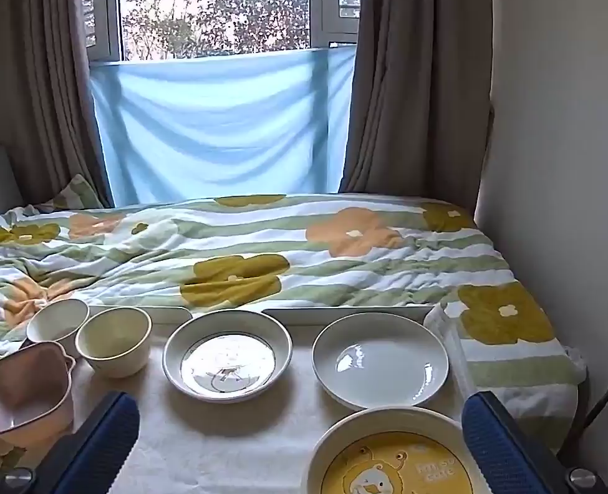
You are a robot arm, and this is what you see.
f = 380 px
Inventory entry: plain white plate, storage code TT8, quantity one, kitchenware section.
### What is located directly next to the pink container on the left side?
Small light-coloured bowls are next to the pink container.

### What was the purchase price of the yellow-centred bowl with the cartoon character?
The price of the bowl cannot be determined from the photo.

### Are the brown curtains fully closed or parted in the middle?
Parted in the middle

### Let me check the distance from the point at [323, 325] to the table @ [205, 491]. Answer in inches.
12.5

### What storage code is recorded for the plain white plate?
TT8

